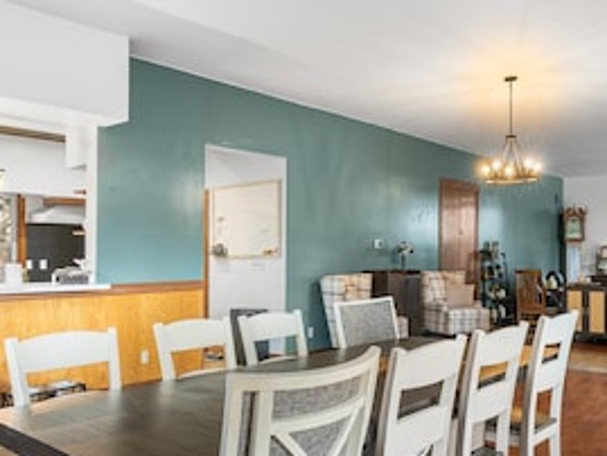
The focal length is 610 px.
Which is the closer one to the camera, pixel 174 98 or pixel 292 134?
pixel 174 98

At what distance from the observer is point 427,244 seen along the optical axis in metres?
8.35

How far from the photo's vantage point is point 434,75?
5.50 metres

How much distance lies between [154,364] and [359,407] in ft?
12.3

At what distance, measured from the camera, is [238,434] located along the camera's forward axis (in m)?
1.30

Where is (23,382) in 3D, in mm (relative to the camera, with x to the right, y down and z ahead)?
(-957, 532, 2014)

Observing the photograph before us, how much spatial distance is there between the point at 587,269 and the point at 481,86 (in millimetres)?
7176

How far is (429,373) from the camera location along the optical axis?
1868 millimetres

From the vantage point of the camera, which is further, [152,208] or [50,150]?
[50,150]

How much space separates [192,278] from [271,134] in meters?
1.75

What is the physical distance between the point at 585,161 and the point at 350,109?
5283mm

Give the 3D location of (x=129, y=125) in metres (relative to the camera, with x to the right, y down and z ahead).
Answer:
(-1.41, -0.81, 4.91)

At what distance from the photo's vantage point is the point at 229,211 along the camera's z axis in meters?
7.64

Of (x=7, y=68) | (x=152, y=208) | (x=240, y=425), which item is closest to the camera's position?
(x=240, y=425)

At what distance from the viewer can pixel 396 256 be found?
25.4 feet

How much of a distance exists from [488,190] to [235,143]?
5328mm

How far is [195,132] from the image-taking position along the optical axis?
539 centimetres

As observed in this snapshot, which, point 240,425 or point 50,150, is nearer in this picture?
point 240,425

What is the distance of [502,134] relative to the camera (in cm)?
808

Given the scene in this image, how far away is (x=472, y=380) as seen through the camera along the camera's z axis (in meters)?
2.21

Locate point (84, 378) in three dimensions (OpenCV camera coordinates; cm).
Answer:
(-172, 119, 464)

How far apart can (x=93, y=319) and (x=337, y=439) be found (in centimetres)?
352

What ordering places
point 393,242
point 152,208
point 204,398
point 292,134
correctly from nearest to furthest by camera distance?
point 204,398
point 152,208
point 292,134
point 393,242
